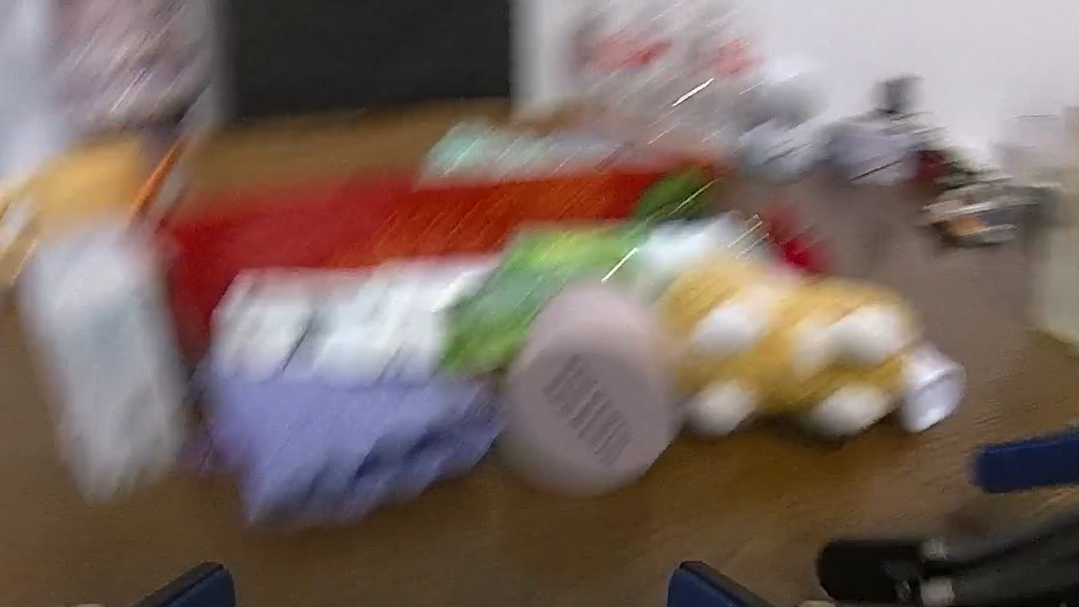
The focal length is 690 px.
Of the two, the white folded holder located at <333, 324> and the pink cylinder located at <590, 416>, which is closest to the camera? the pink cylinder
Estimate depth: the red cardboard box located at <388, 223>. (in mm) 326 mm
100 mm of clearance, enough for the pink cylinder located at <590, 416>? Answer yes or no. yes
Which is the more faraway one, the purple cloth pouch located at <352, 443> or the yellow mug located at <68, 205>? the yellow mug
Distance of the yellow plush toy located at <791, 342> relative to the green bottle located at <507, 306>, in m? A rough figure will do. 0.12 m
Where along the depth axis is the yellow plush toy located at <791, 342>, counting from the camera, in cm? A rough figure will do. 23 cm
